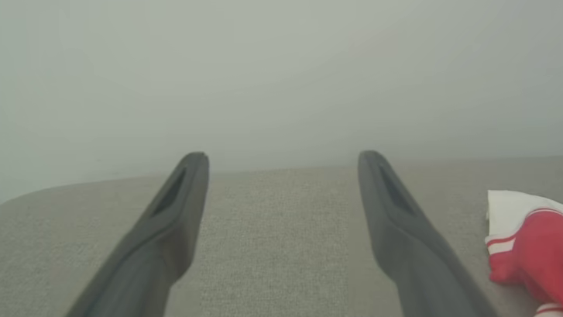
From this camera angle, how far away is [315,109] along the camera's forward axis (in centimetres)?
63.5

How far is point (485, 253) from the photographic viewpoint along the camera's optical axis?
1.004ft

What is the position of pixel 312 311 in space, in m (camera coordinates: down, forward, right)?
(0.109, 0.274, 0.022)

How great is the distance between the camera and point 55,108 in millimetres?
668

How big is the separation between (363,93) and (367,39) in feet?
0.290

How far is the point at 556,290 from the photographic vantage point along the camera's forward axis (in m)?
0.214

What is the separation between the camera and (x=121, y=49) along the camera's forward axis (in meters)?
0.610

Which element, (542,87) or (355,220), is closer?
(355,220)

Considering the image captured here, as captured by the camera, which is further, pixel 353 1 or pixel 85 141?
pixel 85 141

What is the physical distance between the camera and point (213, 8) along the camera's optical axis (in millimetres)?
571

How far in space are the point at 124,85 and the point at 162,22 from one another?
13.1 centimetres

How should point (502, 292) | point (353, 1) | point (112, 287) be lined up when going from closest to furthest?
point (112, 287), point (502, 292), point (353, 1)

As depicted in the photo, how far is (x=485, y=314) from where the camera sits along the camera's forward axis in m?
0.062

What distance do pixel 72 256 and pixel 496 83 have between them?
2.072 feet

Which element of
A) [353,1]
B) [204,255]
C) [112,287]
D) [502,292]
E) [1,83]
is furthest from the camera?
[1,83]

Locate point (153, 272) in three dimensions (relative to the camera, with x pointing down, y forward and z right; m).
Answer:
(0.021, 0.073, -0.024)

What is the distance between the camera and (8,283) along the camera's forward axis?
0.336 m

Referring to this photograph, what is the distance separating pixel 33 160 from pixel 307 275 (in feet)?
2.133

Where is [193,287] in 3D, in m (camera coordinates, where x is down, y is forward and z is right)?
(0.101, 0.305, -0.069)

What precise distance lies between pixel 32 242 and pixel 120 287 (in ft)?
1.294

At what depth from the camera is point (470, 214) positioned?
0.355 m

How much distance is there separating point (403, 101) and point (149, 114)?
0.436 metres

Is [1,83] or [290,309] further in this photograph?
[1,83]
